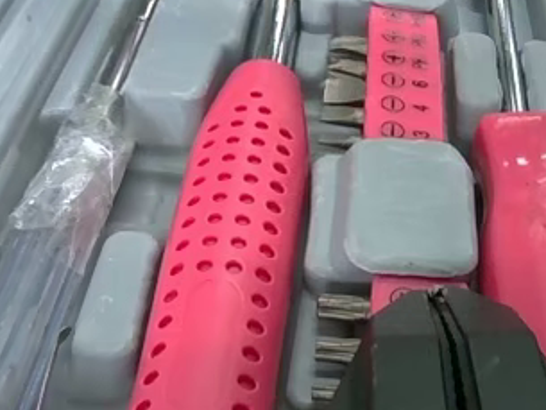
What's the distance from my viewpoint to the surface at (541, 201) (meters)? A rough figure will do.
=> Close to 0.12 m.
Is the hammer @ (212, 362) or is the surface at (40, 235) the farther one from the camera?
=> The surface at (40, 235) is more distant.
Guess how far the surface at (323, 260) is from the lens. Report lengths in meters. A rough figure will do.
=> Maybe 0.12 m.
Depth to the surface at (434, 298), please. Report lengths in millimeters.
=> 95 mm.
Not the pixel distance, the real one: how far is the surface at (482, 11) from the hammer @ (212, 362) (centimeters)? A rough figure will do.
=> Around 12 cm, point to point.
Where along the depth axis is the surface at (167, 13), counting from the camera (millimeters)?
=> It's about 166 mm away.
